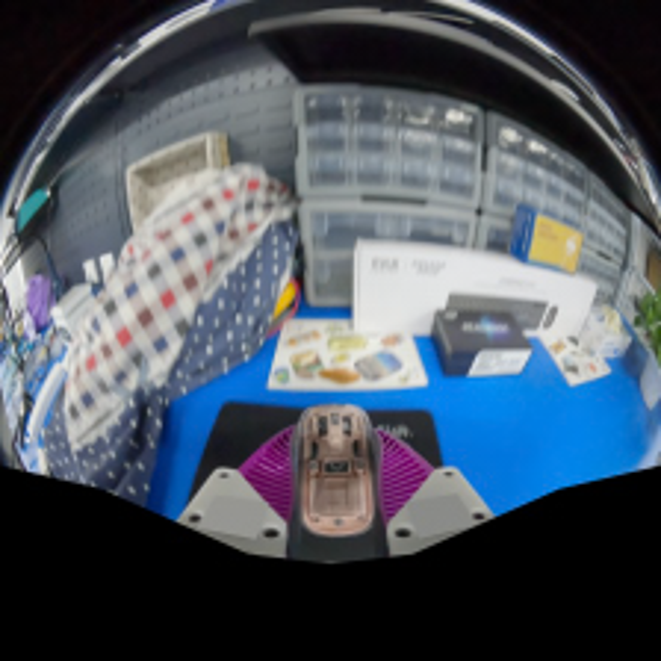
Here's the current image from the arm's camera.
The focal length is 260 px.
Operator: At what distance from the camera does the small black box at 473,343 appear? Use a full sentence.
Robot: Looking through the camera, the small black box at 473,343 is about 31.0 cm away.
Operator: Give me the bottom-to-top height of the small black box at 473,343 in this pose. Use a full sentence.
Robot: As it sits, the small black box at 473,343 is 5.5 cm tall.
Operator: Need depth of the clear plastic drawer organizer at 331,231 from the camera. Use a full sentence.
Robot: In camera coordinates, the clear plastic drawer organizer at 331,231 has a depth of 38.1 cm.
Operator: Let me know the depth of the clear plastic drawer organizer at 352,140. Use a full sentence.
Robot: Looking through the camera, the clear plastic drawer organizer at 352,140 is about 29.6 cm away.
